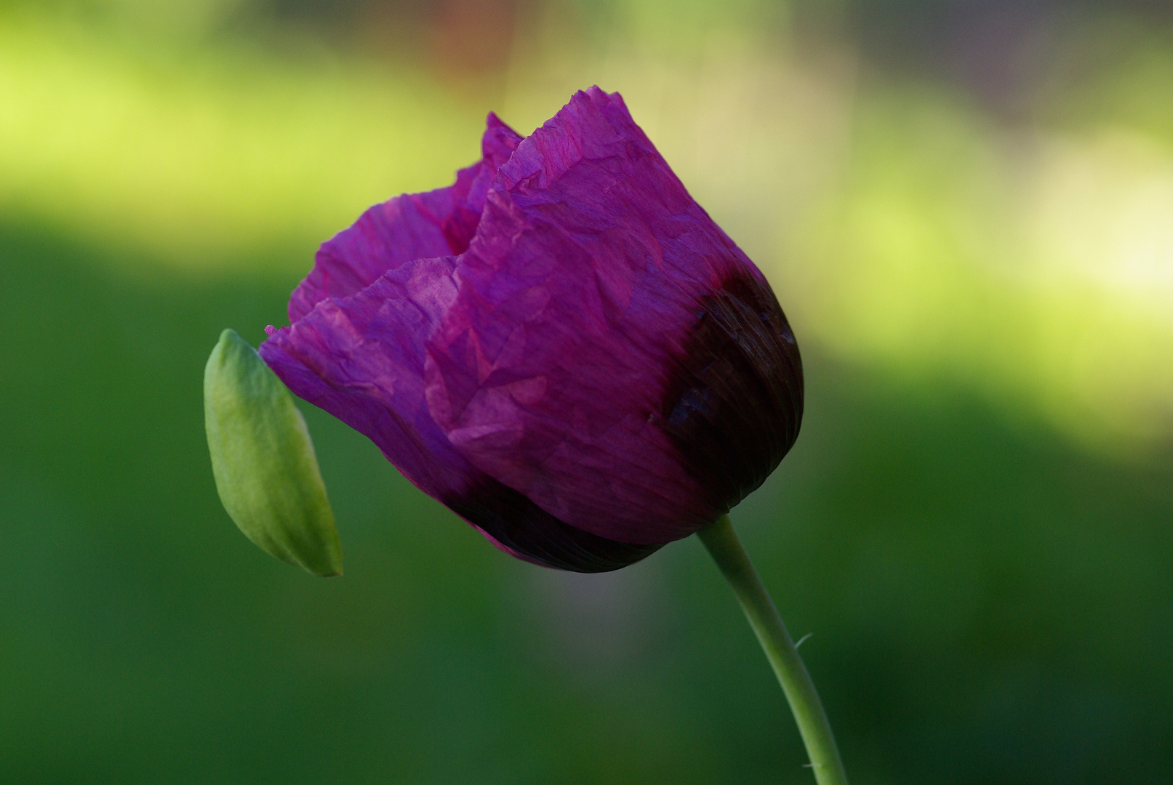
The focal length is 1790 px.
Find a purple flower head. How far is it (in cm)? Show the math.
Pixel: (551, 344)
Edges: (317, 265), (795, 424)
Size in the image = sqrt((795 - 317)^2 + (424 - 265)^2) = 504 px
Real size ≈ 5.1 cm
Depth = focal length * real size / size in the image = 1790 * 5.1 / 504 = 18.1 cm
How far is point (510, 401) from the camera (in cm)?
17.4
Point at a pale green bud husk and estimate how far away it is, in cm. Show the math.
Pixel: (265, 461)
Edges: (221, 334), (315, 573)
Size in the image = sqrt((315 - 221)^2 + (573 - 334)^2) = 257 px
Real size ≈ 2.4 cm
Depth = focal length * real size / size in the image = 1790 * 2.4 / 257 = 16.7 cm
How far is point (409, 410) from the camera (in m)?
0.180
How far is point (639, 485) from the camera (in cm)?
17.9
